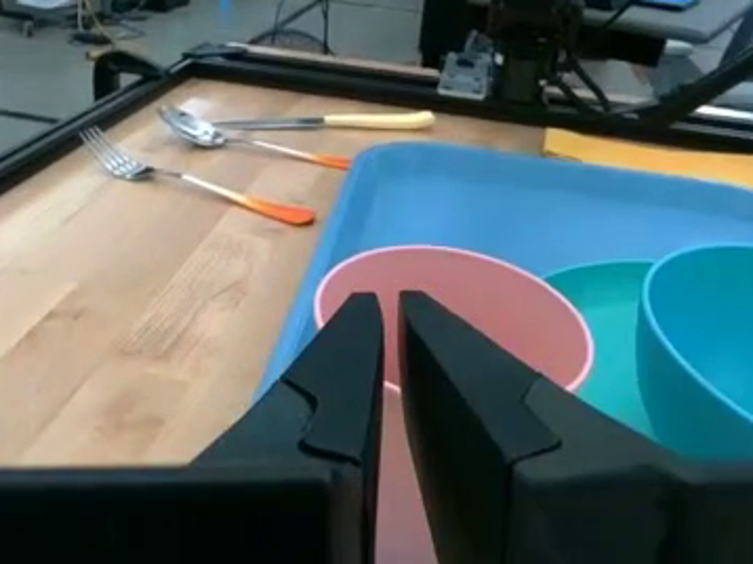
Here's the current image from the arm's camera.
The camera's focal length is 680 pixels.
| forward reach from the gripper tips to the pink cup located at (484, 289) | 101 mm |
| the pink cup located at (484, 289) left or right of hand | Right |
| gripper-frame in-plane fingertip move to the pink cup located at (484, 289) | Right by 43 mm, then down by 49 mm |
